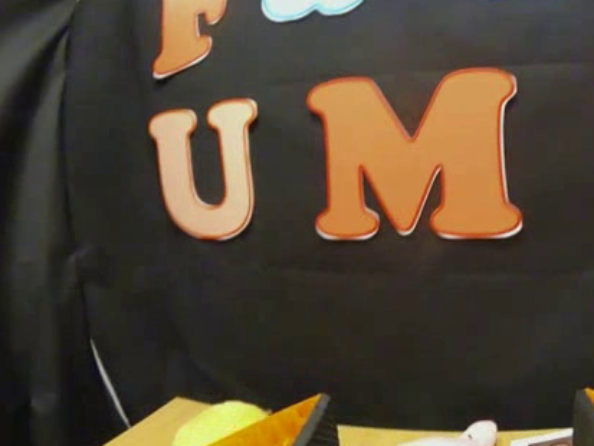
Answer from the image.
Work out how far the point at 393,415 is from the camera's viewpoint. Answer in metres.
I'd estimate 0.836 m.
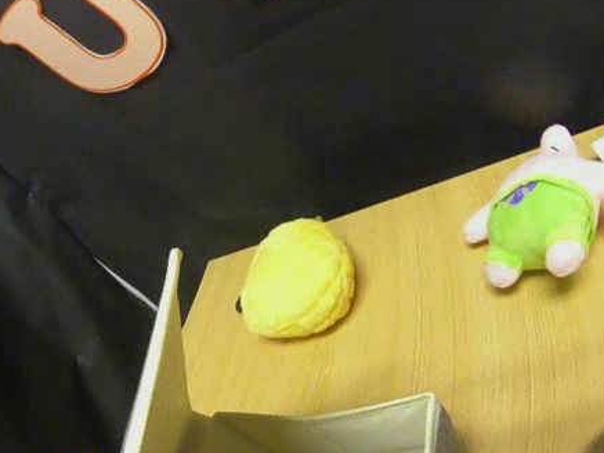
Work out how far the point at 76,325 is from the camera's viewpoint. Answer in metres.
I'd estimate 0.920 m.
